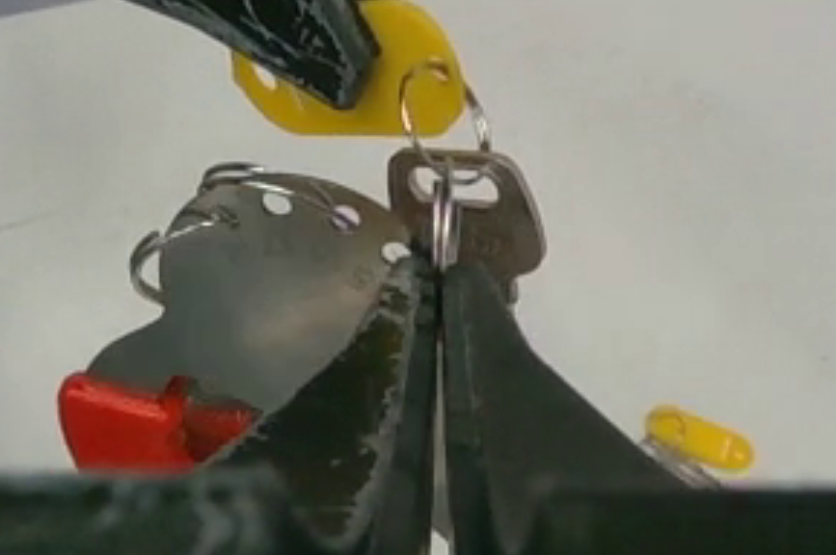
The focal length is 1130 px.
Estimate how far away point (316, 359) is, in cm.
15.8
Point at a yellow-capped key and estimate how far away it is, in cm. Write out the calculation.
Position in the image: (689, 435)
Endpoints: (646, 417), (750, 461)
Span in pixels = sqrt((750 - 646)^2 + (461 - 417)^2) = 113 px
True span ≈ 4.8 cm
Distance = focal length * true span / span in pixels = 1130 * 4.8 / 113 = 48.0 cm
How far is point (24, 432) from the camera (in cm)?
48.2
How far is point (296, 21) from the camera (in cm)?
16.5
